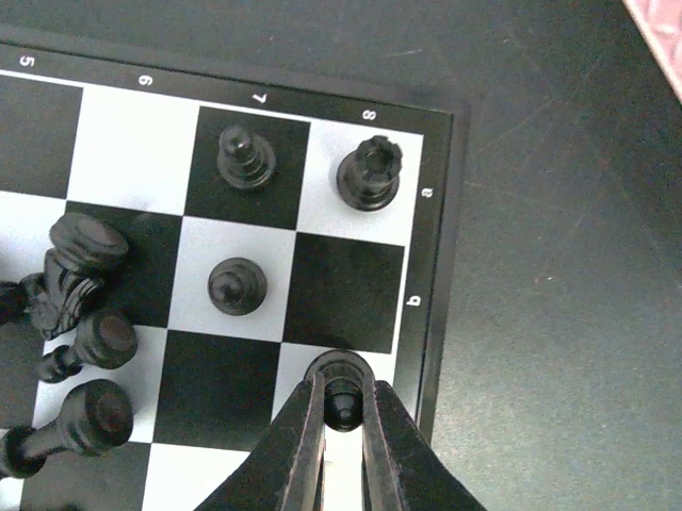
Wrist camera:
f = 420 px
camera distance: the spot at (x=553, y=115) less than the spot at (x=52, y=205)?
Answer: no
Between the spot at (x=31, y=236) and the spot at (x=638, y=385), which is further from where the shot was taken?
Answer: the spot at (x=638, y=385)
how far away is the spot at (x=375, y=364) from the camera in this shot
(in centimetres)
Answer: 11.9 centimeters
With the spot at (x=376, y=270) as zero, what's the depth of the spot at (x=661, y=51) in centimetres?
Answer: 2.4 centimeters
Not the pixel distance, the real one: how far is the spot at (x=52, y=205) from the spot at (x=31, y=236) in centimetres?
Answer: 1.0 centimeters
